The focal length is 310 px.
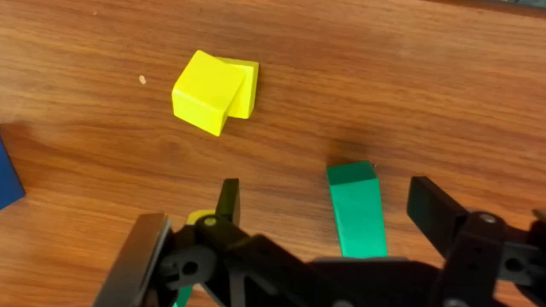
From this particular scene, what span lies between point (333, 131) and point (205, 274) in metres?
0.129

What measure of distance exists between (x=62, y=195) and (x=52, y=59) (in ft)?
0.342

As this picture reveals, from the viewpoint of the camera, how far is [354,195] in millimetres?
190

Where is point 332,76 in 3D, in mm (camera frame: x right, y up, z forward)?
(38, 49, 198)

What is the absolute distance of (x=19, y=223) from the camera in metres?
0.261

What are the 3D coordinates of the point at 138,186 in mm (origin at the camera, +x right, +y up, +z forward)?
(-101, -25, 236)

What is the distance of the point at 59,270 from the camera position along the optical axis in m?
0.275

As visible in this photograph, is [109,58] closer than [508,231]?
No

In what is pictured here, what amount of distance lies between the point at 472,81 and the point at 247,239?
175 millimetres

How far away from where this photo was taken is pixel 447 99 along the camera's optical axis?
19.6 cm

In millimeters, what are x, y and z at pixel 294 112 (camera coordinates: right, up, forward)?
(15, 27, 207)

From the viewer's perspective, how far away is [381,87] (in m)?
0.197

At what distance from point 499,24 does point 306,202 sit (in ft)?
0.523

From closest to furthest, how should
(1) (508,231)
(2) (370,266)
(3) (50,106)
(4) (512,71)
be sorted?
(2) (370,266) → (1) (508,231) → (4) (512,71) → (3) (50,106)

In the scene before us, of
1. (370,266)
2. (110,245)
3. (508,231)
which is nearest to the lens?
(370,266)

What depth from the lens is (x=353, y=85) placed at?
198 millimetres

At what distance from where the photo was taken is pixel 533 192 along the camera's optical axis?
210 millimetres

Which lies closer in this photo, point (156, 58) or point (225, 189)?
point (225, 189)

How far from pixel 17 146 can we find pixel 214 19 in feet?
0.592

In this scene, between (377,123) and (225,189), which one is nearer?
(225,189)

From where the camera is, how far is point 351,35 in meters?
0.189

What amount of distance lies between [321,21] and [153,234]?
15.2 cm

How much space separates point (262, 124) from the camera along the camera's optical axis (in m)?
0.212
